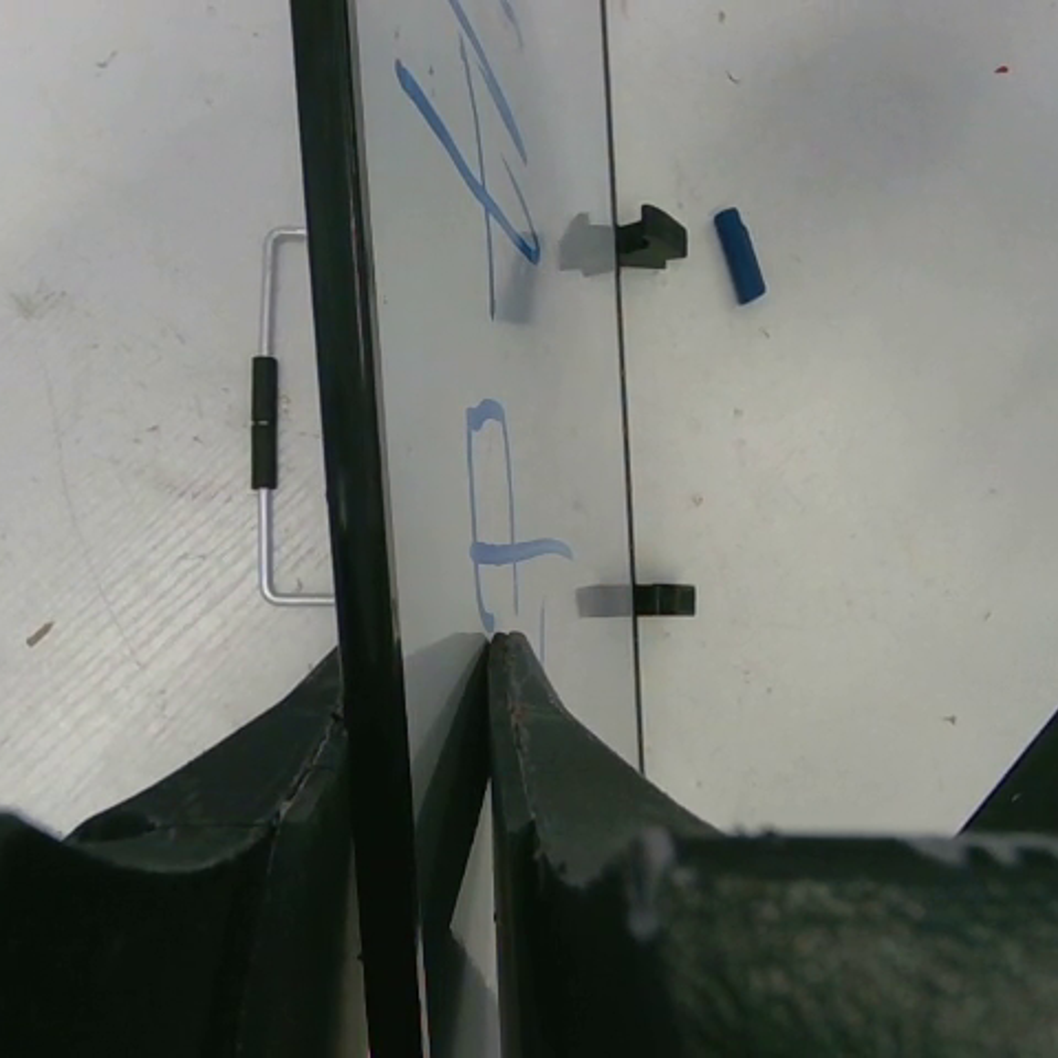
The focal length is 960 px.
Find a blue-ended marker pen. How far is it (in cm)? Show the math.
Pixel: (732, 232)
Opposite edges: (726, 209), (753, 300)
Size in pixels = sqrt((753 - 726)^2 + (300 - 209)^2) = 95 px
Physical size: about 4.1 cm
Depth = focal length * physical size / size in pixels = 960 * 4.1 / 95 = 41.4 cm
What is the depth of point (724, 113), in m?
0.425
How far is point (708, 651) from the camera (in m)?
0.413
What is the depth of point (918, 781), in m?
0.427
